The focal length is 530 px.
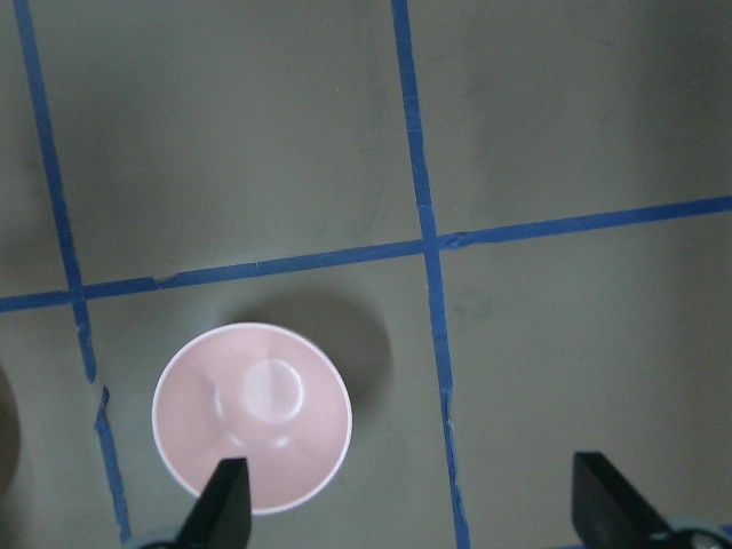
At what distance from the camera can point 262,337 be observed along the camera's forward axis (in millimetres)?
352

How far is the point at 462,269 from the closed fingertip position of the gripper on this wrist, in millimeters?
215

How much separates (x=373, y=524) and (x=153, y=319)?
21.4cm

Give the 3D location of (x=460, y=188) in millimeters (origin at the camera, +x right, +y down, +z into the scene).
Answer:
(62, -59, 352)

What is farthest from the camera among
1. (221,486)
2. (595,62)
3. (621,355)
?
(621,355)

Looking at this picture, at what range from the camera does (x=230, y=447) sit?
1.194 feet

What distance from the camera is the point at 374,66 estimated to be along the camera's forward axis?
1.125 feet

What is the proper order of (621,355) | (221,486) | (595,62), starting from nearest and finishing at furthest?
1. (221,486)
2. (595,62)
3. (621,355)

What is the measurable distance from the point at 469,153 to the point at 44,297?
0.305 meters

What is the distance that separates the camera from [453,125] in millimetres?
347

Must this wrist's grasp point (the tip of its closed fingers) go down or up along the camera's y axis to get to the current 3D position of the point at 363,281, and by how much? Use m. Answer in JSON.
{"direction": "up", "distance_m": 0.054}

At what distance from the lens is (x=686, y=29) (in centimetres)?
33.8

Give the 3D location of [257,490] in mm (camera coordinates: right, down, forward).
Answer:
(-72, 141, 350)

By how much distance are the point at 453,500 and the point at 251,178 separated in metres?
0.266

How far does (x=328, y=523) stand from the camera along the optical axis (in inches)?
15.16

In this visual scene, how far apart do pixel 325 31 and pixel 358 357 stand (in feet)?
0.710

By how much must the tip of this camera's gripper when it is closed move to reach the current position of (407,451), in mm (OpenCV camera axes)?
(16, 66, 216)

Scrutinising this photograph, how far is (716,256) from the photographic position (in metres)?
0.357

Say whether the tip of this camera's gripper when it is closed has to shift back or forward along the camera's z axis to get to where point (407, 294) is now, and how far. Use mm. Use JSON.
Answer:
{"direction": "forward", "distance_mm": 202}

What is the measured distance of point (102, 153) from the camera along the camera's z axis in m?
0.351

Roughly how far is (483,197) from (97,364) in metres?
0.289

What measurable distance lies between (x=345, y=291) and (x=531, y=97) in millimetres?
176

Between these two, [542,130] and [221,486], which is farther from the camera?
[542,130]

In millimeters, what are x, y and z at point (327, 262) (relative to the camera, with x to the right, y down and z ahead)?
(-27, -9, 360)

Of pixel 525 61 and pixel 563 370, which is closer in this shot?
pixel 525 61

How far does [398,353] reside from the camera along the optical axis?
36.8cm

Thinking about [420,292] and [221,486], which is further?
[420,292]
